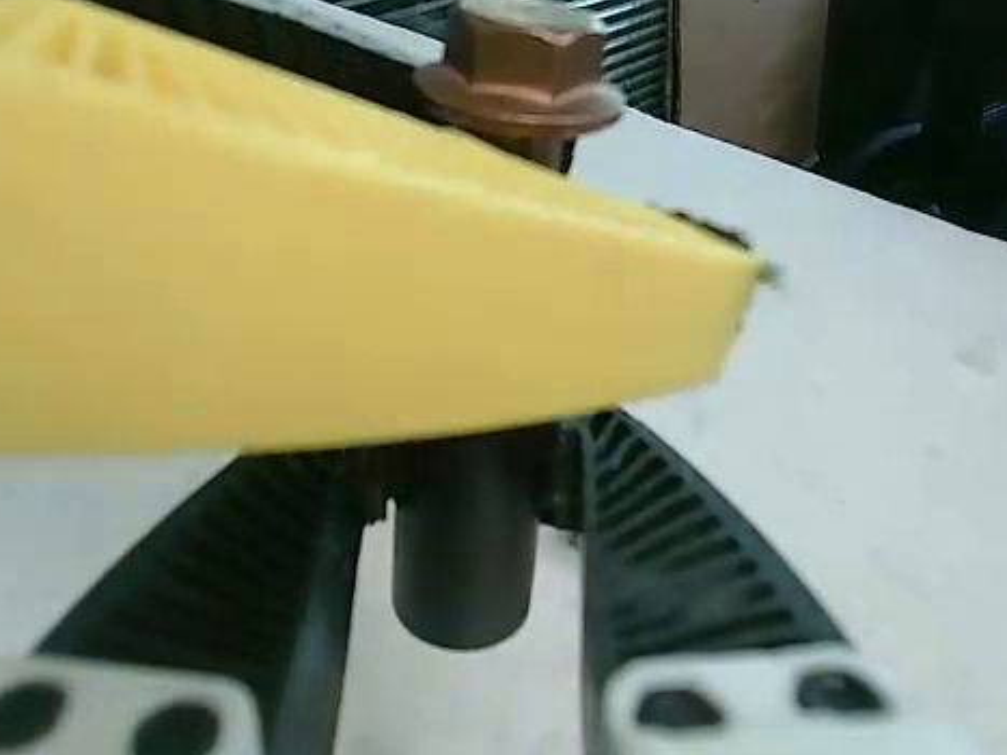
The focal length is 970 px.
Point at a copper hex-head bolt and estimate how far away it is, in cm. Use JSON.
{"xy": [518, 78], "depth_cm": 10.2}
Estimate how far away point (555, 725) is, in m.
0.230
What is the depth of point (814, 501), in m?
0.291
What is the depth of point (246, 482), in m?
0.106
